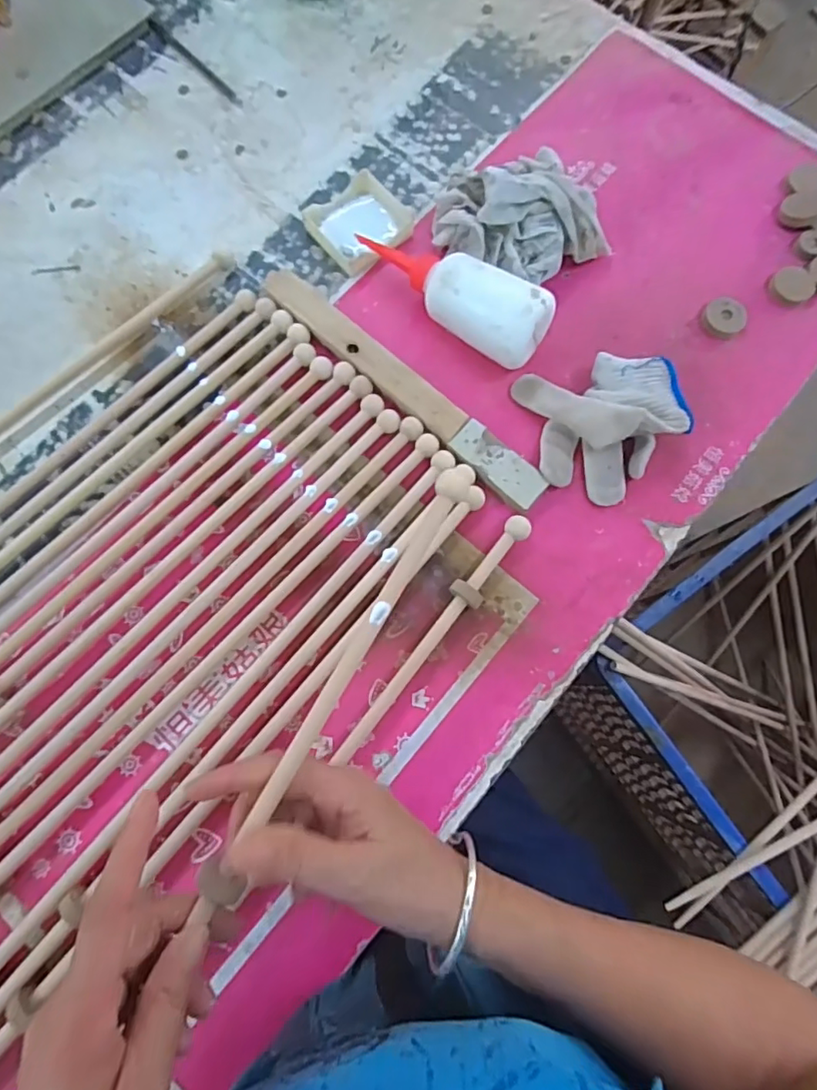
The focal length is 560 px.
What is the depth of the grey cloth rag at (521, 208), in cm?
47.5
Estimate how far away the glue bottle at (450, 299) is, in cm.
46.0
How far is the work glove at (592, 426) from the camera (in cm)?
43.9
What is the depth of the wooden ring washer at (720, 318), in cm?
48.3
